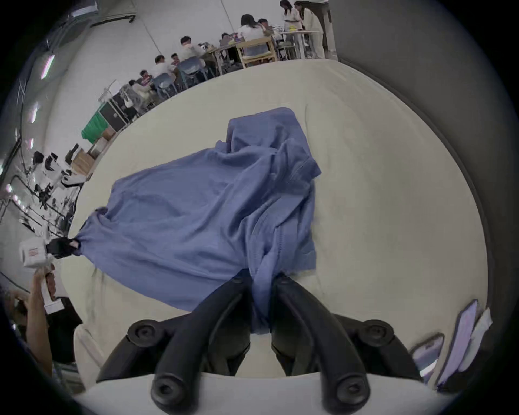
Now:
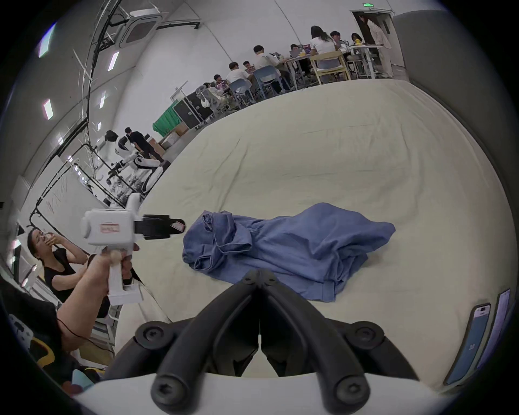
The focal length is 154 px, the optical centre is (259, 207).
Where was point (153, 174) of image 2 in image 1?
[81, 190]
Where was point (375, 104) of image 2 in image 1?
[282, 86]
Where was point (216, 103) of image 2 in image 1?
[139, 101]
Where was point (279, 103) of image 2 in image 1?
[185, 98]
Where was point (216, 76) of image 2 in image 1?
[142, 72]
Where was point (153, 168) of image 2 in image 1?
[80, 185]
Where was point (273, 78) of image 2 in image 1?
[197, 69]
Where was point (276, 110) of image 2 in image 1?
[177, 108]
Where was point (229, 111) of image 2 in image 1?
[152, 106]
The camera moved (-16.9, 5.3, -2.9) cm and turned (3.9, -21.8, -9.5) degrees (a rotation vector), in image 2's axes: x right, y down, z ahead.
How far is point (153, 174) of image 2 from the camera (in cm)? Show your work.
Match in image 1: (81, 190)
Lens distortion: too large to triangulate
Depth ≈ 221.5 cm
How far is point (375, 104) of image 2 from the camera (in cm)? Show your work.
Match in image 1: (282, 86)
Lens distortion: too large to triangulate
Depth ≈ 41.6 cm
